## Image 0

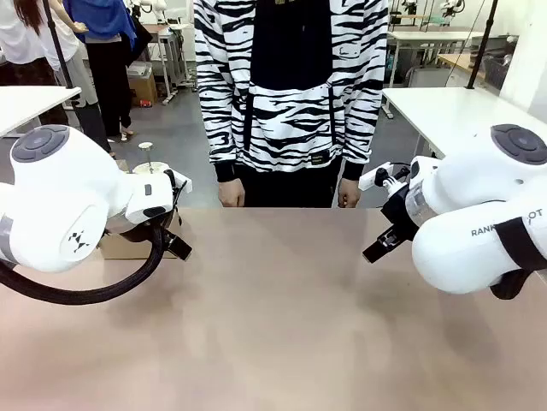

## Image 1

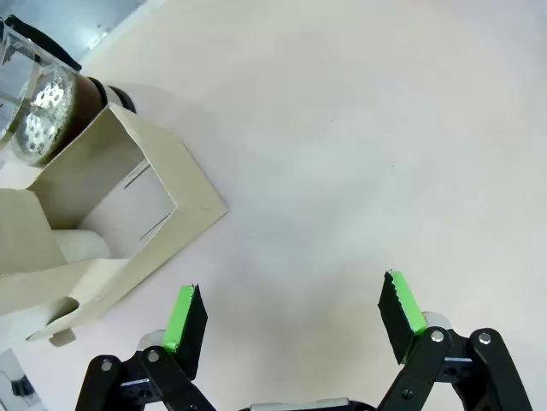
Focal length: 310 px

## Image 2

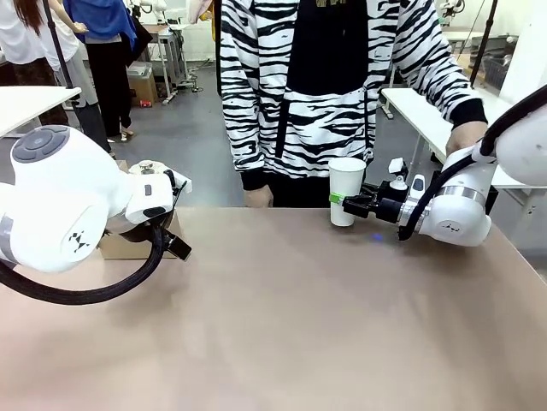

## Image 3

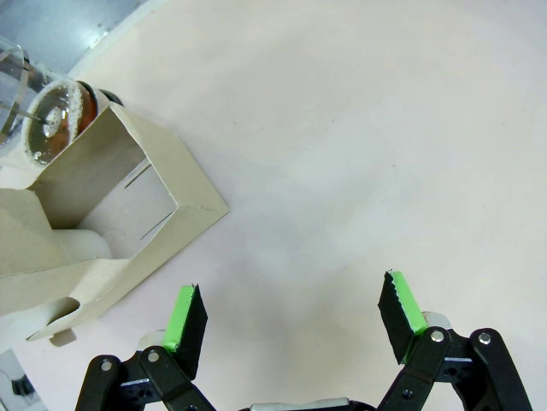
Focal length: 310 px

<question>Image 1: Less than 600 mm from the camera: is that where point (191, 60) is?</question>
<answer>Yes.</answer>
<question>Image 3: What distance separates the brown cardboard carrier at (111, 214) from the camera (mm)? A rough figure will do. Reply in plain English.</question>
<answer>The distance from the camera to the brown cardboard carrier at (111, 214) is 262 mm.</answer>
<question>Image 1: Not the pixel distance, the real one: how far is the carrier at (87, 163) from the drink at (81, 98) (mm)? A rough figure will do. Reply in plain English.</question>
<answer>The carrier at (87, 163) and the drink at (81, 98) sit about 52 mm from each other.</answer>
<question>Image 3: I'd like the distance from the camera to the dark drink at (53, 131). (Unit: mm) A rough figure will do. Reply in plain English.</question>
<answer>The dark drink at (53, 131) lies at roughly 178 mm from the camera.</answer>
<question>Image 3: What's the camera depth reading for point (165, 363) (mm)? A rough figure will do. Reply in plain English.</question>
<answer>The estimated depth of point (165, 363) from the camera is 85 mm.</answer>
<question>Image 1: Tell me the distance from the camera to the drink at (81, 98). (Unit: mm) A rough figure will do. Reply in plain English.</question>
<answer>The distance between the lens and the drink at (81, 98) is 196 mm.</answer>
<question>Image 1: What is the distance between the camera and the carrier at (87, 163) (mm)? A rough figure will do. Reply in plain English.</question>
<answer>The carrier at (87, 163) has a depth from the camera of 202 mm.</answer>
